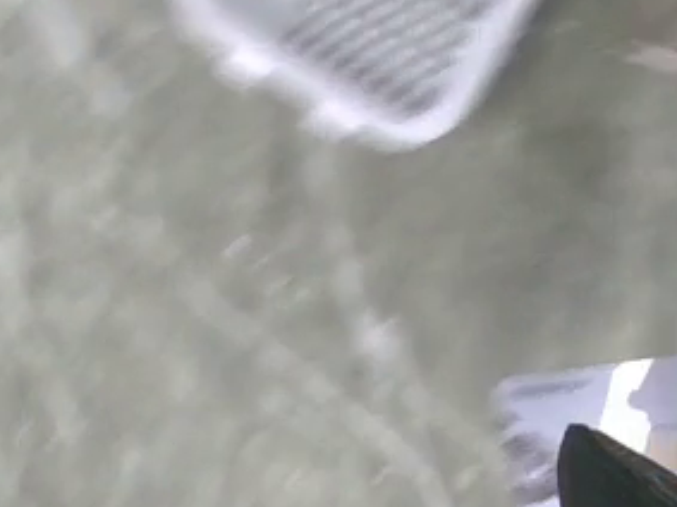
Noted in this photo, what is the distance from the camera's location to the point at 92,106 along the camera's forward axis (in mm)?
393

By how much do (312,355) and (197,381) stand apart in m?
0.048

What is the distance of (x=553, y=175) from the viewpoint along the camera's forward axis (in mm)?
327

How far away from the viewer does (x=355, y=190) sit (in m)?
0.353

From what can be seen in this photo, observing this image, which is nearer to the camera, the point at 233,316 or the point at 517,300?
the point at 517,300

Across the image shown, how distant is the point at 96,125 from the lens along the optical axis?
0.392m

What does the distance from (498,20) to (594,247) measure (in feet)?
0.256

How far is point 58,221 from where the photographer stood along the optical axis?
400 mm

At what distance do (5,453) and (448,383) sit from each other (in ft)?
0.625

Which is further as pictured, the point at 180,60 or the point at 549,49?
the point at 180,60

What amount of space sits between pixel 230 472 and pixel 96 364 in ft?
0.226

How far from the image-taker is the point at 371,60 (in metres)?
0.348

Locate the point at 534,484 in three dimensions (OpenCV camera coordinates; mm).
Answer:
(63, 75, 331)

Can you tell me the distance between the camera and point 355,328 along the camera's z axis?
0.353m

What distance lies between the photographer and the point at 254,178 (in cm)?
36.7

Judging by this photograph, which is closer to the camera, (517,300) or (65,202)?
(517,300)

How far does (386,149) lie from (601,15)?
79 mm

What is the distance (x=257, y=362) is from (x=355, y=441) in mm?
46

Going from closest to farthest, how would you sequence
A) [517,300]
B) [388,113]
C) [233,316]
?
[388,113], [517,300], [233,316]

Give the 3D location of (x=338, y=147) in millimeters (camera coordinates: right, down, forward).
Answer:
(0, -36, 355)

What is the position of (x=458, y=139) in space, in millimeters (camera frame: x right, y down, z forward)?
(38, -36, 339)

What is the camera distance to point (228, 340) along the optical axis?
1.222ft

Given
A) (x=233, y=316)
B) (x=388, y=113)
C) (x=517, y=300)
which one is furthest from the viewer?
(x=233, y=316)
